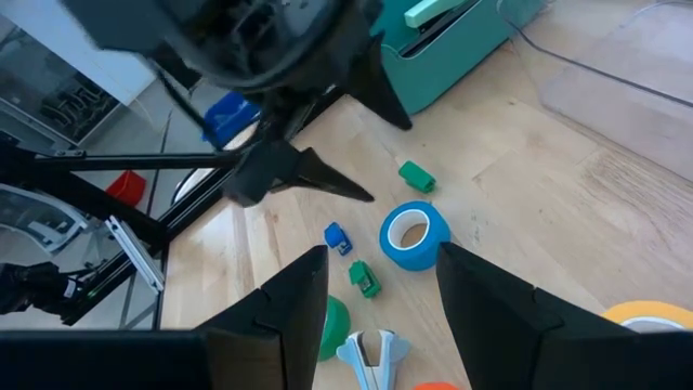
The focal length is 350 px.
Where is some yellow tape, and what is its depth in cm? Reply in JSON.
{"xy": [648, 310], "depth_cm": 19.9}
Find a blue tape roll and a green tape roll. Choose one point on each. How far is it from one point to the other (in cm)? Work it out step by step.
Blue tape roll: pixel (415, 258), depth: about 30.9 cm
Green tape roll: pixel (338, 321), depth: about 32.4 cm
Gap in the image plane: about 9.1 cm
Depth gap = 32.4 - 30.9 = 1.5 cm
Total distance = sqrt(gap in the image plane^2 + depth gap^2) = sqrt(9.1^2 + 1.5^2) = 9.2 cm
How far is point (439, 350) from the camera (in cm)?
27.6
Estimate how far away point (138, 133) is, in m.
4.266
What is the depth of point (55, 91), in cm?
439.3
